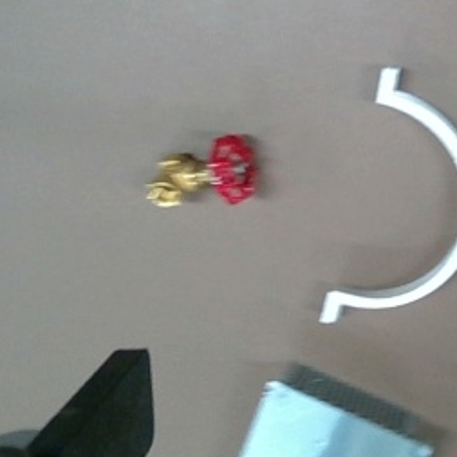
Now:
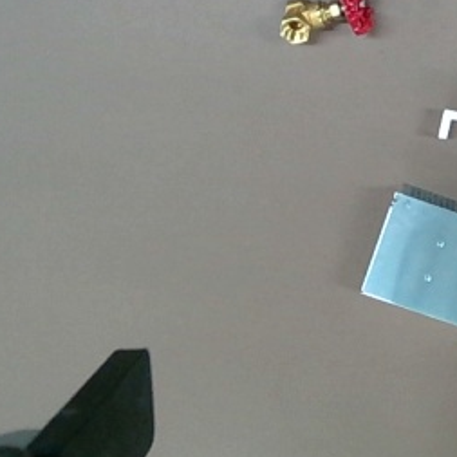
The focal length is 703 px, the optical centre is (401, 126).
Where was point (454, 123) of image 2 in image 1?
[344, 308]
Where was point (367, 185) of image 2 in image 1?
[249, 359]
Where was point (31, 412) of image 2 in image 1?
out of view
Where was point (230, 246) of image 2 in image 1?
hidden
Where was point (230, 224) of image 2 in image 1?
hidden
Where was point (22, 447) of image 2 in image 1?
on the gripper
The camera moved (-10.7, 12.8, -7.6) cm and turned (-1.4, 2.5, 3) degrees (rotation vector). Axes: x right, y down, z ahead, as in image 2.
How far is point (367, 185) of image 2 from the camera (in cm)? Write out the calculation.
In image 1: (249, 359)
Lens distortion: small
Corrected for the turn = (249, 359) rotated by (1.4, -2.5, -3) degrees = (230, 351)
Shift in y = 351 − 185 = 166 px
Pixels from centre = 351 − 126 = 225 px
Depth = (focal length × move down − pixels from centre × move ahead) ÷ shift = (703 × 12.8 − 225 × (-7.6)) ÷ 166 = (8998.4 − (-1710)) ÷ 166 = 10708.4 ÷ 166 = 64.5 cm
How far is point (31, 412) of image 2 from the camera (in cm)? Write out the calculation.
In image 1: out of view, so can't triangulate
Depth by eye ≈ 69.3 cm
